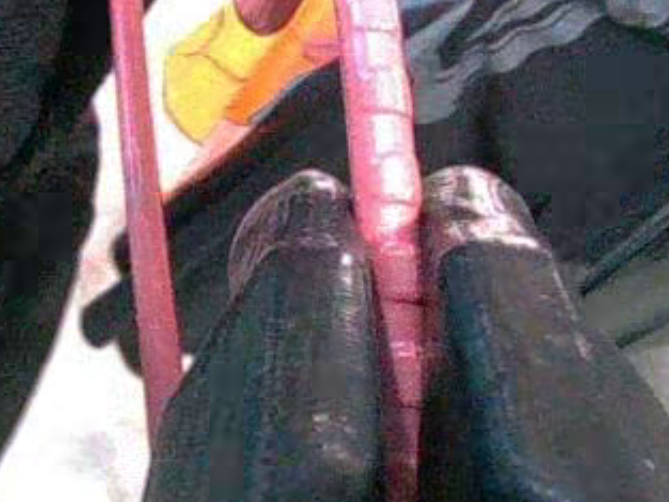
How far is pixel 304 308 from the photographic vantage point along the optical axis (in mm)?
68

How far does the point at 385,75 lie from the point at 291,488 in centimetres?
4.3

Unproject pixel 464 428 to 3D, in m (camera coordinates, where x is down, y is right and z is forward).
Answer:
(0.013, 0.009, 0.065)

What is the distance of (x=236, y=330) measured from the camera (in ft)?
0.230

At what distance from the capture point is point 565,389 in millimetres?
64

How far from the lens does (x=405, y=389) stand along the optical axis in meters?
0.077

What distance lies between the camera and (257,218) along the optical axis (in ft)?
0.283

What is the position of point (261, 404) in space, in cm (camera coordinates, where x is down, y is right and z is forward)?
(1.1, -0.5, 6.2)

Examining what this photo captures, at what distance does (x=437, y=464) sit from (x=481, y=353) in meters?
0.011

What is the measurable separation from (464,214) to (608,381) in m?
0.020

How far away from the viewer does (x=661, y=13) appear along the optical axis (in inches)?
20.83

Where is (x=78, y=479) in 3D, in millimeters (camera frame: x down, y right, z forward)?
(229, -261, 893)

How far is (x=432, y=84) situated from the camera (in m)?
0.559

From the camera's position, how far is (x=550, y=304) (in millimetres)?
70

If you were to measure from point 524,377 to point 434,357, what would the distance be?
0.011 meters

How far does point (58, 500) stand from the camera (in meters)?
0.872
